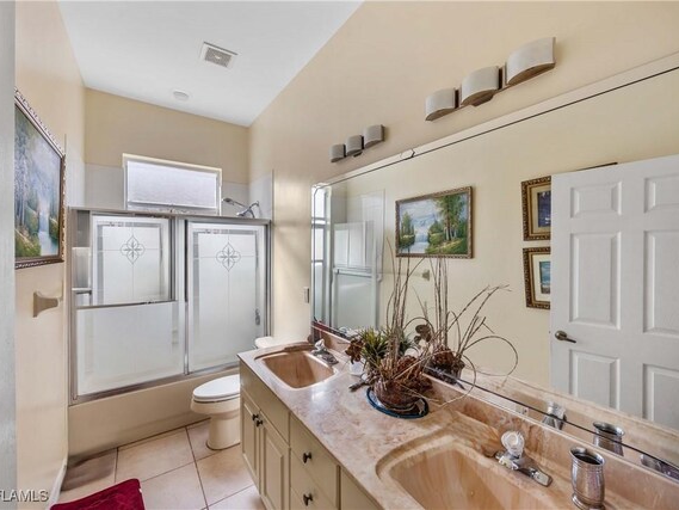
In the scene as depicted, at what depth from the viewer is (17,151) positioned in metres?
1.10

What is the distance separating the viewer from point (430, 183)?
4.43ft

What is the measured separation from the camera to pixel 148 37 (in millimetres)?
2032

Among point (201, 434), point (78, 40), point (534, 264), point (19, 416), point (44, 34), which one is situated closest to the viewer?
point (534, 264)

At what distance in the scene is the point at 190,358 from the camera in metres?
2.64

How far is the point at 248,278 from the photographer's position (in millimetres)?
2897

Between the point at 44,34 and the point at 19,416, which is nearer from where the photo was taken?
the point at 19,416

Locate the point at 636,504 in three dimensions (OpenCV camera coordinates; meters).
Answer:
(0.73, 0.61, 0.73)

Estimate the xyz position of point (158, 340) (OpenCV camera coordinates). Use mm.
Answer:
(-1477, 702, 2529)

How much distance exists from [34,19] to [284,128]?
148cm

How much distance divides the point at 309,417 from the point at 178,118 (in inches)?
119

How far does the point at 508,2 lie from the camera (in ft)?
3.41

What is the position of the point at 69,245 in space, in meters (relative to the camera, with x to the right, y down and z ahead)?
(-1.83, -0.06, 2.12)

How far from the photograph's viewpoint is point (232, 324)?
111 inches

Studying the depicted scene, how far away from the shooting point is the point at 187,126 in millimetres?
3028

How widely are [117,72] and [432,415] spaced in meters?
3.14

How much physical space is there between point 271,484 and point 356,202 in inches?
59.0

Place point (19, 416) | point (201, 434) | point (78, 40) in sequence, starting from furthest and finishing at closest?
point (201, 434), point (78, 40), point (19, 416)

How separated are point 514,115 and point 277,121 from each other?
2.13 meters

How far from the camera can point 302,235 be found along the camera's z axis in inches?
92.1

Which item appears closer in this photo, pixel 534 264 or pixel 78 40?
pixel 534 264

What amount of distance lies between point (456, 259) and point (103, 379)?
8.69 feet

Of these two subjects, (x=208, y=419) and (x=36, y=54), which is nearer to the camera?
(x=36, y=54)
